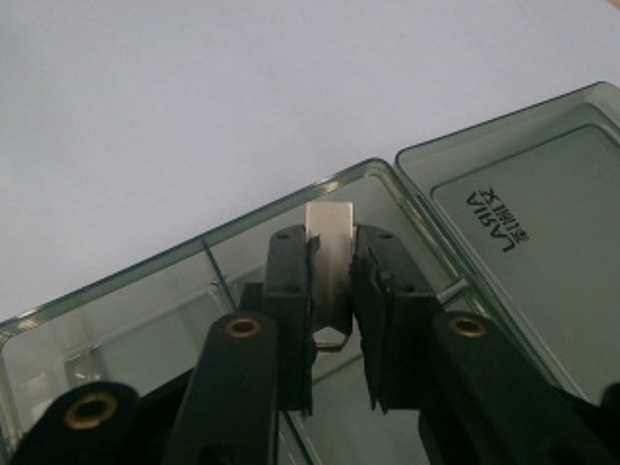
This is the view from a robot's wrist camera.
what's the real distance the point at (328, 157) to the point at (117, 291)
Round it. Spell it out.
eleven centimetres
Not the pixel distance, the real one: how far is the point at (279, 163) from the point at (566, 204)? Round it. Spell it out.
twelve centimetres
what depth is the point at (328, 157) at
Round it. Spell it out.
nineteen centimetres
Given the point at (495, 123) and the point at (117, 291), return the one closer to the camera.
the point at (117, 291)
Between the point at (495, 123) and the point at (173, 136), what's the distance? Round it. Spell it out.
fourteen centimetres
From the camera, how far is the point at (566, 204)? Round it. Spell it out.
eighteen centimetres
Please tell me the depth of the point at (279, 163) as seen from the camera. Round it. Spell it out.
nineteen centimetres
What's the camera's distance to the point at (173, 136)? Round it. Spell it out.
nineteen centimetres
